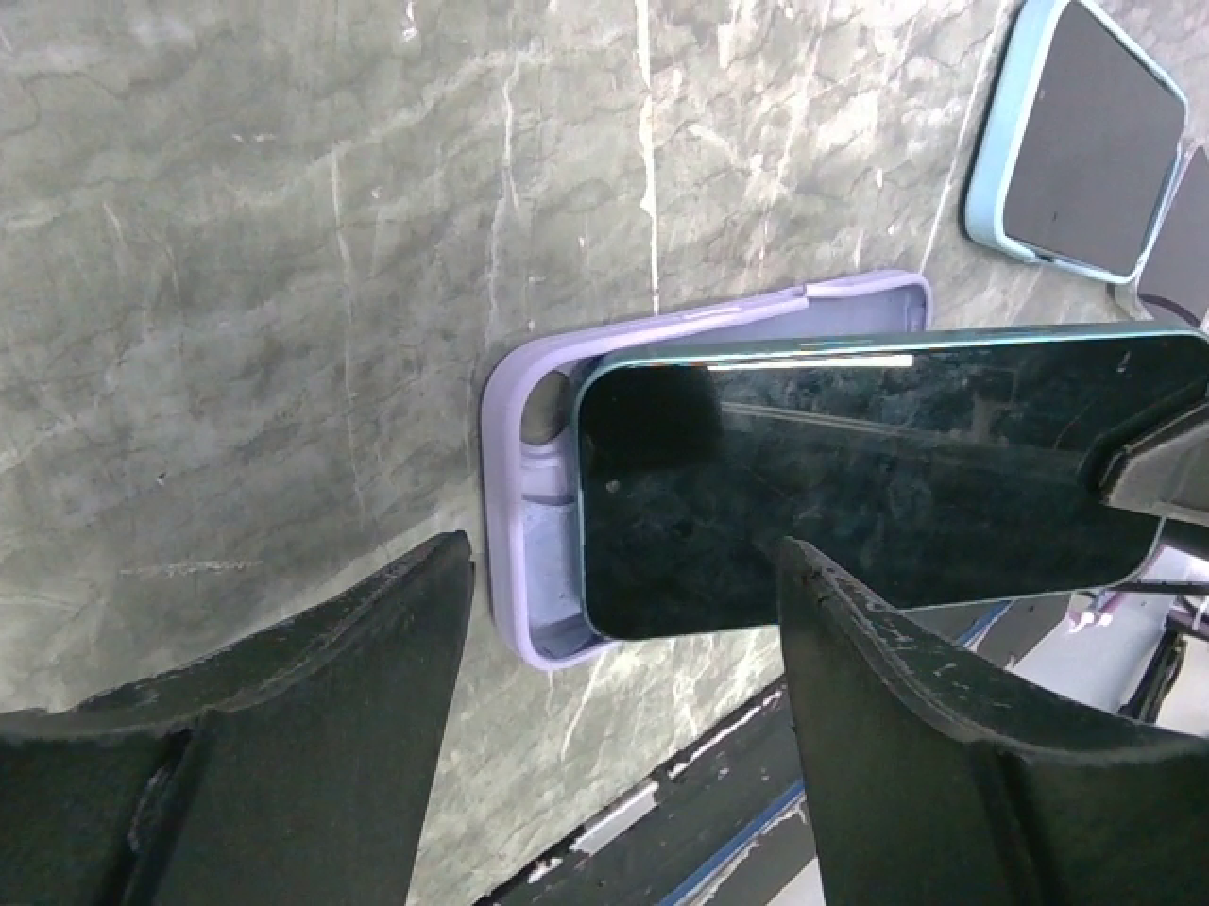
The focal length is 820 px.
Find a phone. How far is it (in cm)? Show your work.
Location: (909, 452)
Endpoints: (580, 496), (1101, 467)
Size in pixels = √((1101 − 580)² + (496 − 467)²) = 522 px
Real size ≈ 12.2 cm
Depth = focal length × real size / size in pixels = 820 × 12.2 / 522 = 19.2 cm
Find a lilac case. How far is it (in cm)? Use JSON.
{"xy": [871, 302], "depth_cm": 23.6}
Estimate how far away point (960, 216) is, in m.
0.261
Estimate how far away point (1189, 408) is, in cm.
18.8
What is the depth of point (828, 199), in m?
0.213
